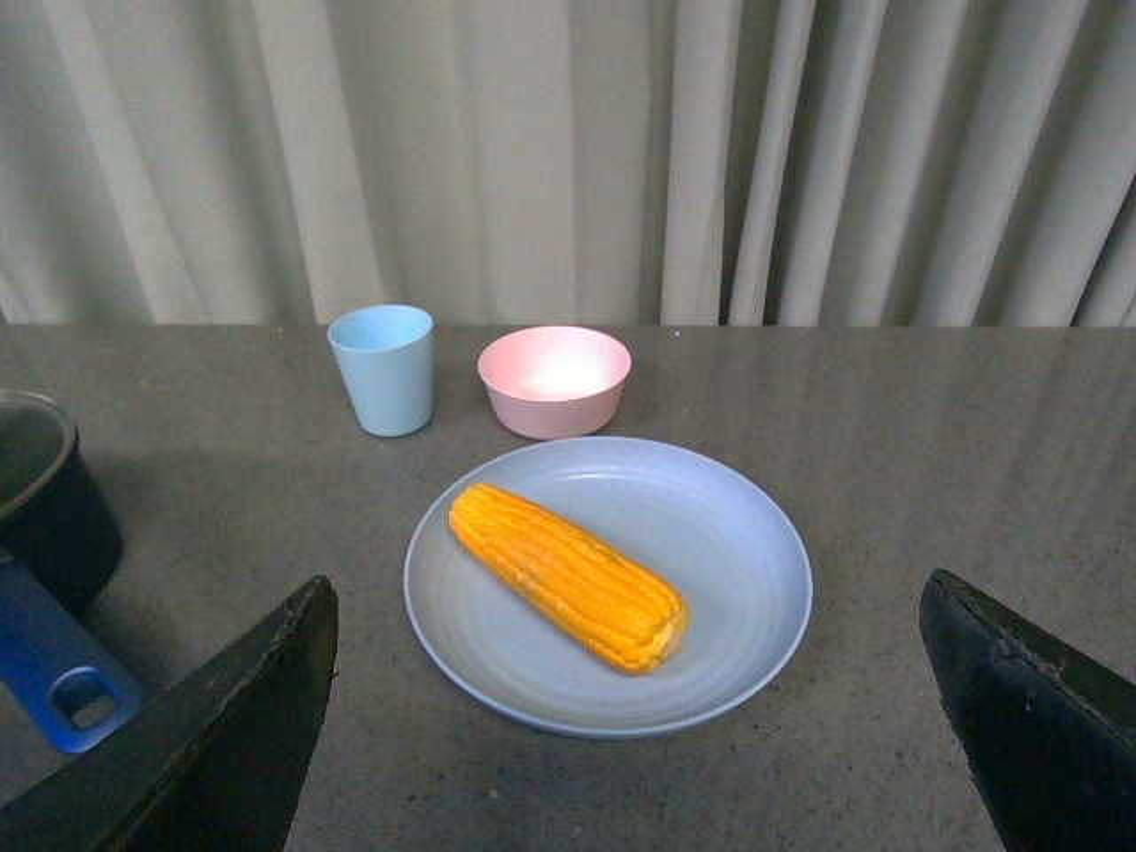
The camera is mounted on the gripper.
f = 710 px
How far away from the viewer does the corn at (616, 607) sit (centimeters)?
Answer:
about 35.0 cm
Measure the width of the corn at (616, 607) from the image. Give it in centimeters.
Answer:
about 4.9 cm
